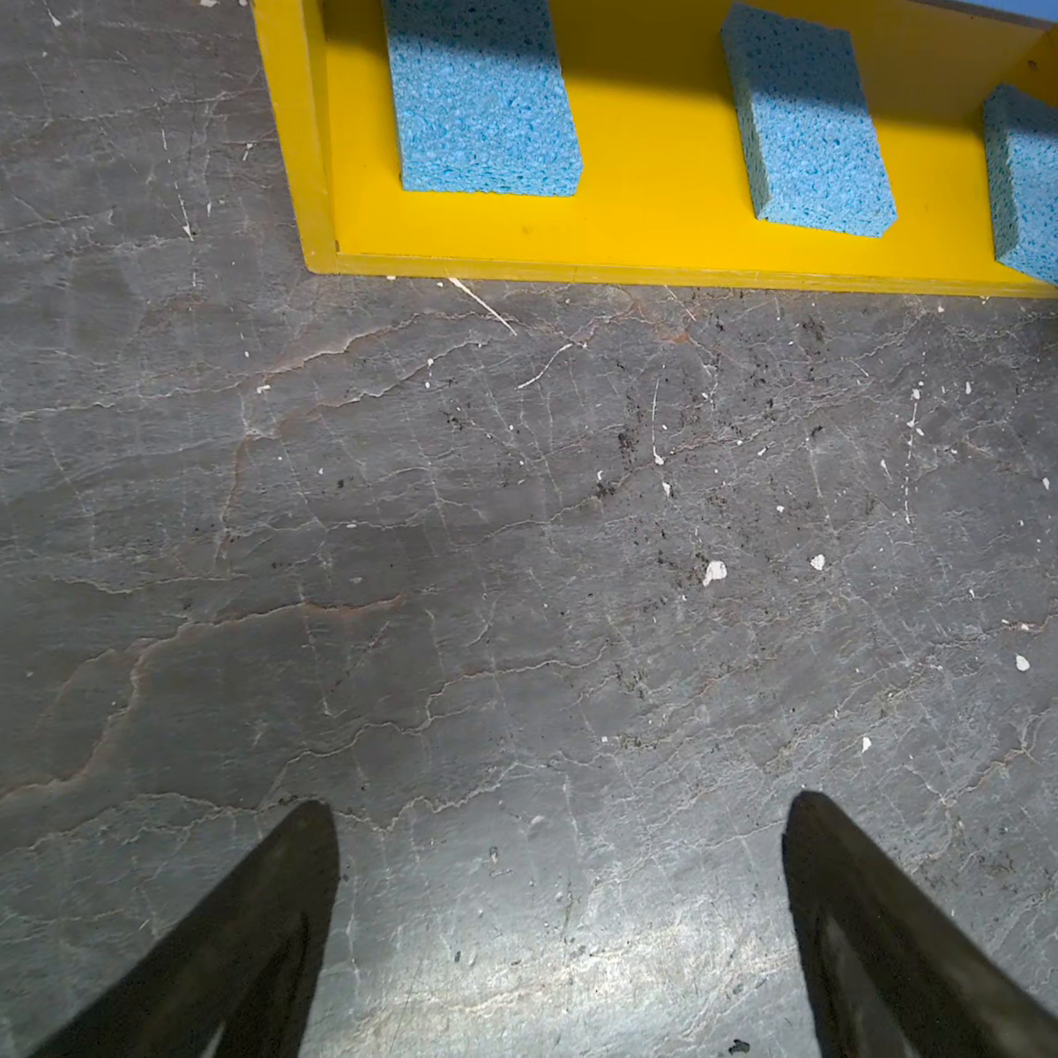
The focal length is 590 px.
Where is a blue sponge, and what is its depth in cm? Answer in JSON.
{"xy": [473, 60], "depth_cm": 25.4}
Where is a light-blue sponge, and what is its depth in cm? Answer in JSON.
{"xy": [1055, 236], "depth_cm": 33.6}
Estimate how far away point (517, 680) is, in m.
0.215
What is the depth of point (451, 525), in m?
0.225
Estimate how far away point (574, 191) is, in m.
0.264
